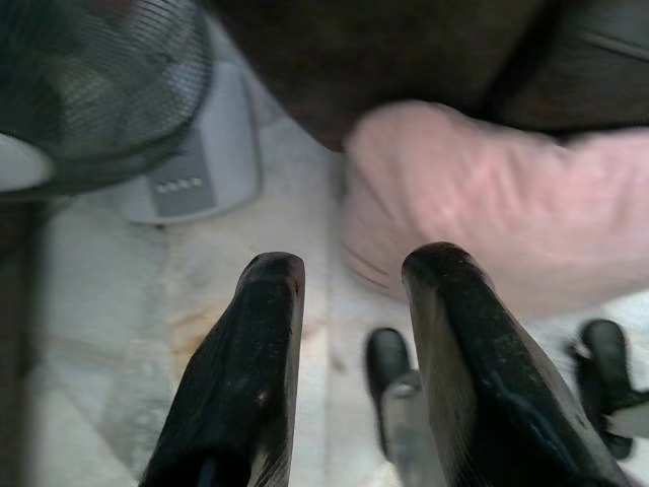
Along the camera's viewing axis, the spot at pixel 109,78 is 313mm out.
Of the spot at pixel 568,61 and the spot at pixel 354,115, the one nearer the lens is the spot at pixel 568,61.
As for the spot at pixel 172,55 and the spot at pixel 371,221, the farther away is the spot at pixel 371,221.
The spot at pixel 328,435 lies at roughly 627mm from the camera.
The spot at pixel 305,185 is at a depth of 664mm.
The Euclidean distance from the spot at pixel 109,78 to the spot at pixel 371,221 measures 256mm.
